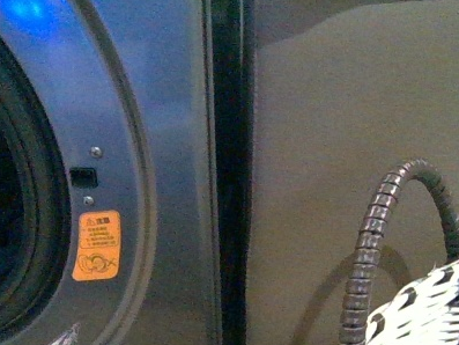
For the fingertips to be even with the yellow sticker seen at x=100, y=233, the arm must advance 21.8 cm.
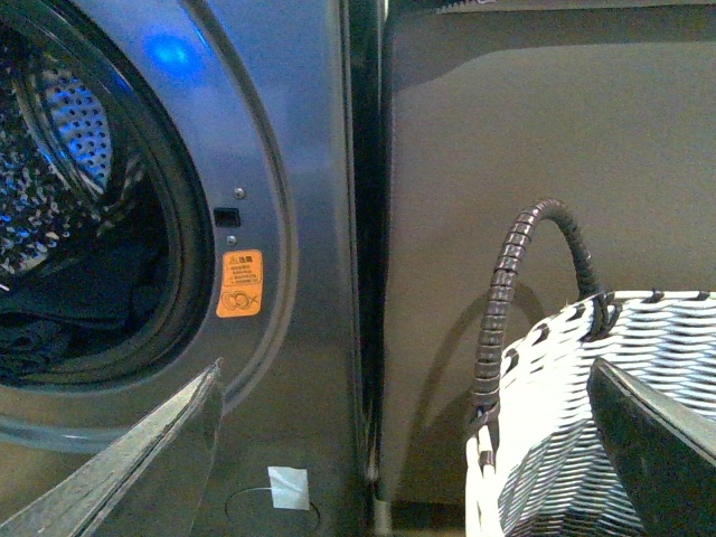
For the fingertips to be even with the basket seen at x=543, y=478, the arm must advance 16.9 cm.
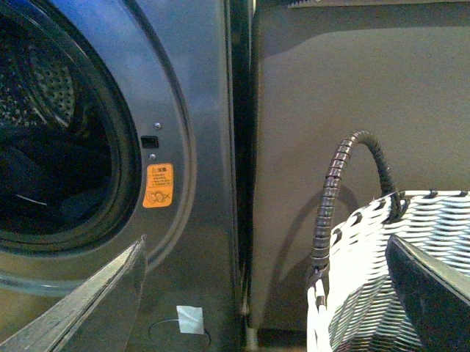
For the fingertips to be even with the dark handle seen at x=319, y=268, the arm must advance 6.9 cm.
